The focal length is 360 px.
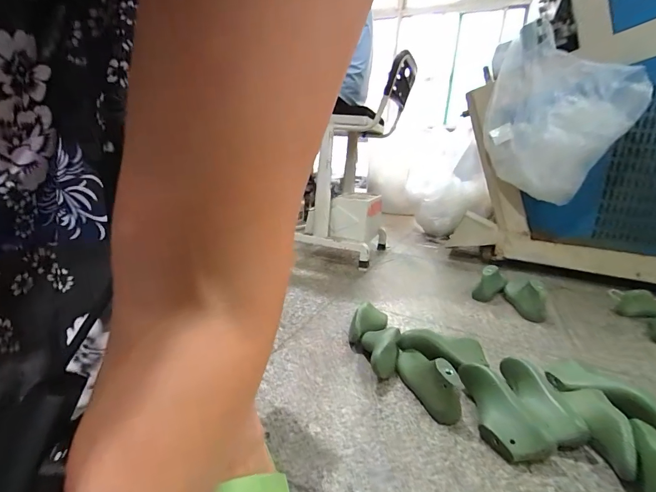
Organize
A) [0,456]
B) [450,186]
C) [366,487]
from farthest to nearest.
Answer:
[450,186]
[366,487]
[0,456]

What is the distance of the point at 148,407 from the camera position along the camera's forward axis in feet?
0.43

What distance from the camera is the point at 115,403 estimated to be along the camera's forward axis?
134mm

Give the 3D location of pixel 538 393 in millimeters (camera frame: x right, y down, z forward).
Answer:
(363, 255, 656)

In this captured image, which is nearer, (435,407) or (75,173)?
(75,173)

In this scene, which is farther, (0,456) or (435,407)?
(435,407)

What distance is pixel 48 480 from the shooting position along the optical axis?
152 millimetres

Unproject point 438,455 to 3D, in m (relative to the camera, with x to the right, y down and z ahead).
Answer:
(0.163, 0.312, 0.558)

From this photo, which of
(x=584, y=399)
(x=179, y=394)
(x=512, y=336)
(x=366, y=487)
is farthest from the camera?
(x=512, y=336)

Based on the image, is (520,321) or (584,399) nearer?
(584,399)

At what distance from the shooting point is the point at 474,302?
1150 millimetres

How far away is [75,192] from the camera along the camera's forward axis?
0.26 meters

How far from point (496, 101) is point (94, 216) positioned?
1.56 meters

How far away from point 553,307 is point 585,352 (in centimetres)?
20.9

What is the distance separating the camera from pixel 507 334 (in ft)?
3.27

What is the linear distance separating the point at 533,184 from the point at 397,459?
1.09 m

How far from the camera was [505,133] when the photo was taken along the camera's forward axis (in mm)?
1384

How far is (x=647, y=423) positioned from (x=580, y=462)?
135 millimetres

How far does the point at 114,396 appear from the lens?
0.444 ft

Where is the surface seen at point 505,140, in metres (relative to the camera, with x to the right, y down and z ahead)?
(0.657, -0.398, 1.376)

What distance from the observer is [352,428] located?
23.13 inches

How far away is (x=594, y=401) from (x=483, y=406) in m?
0.19

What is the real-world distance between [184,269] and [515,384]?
72.3 centimetres
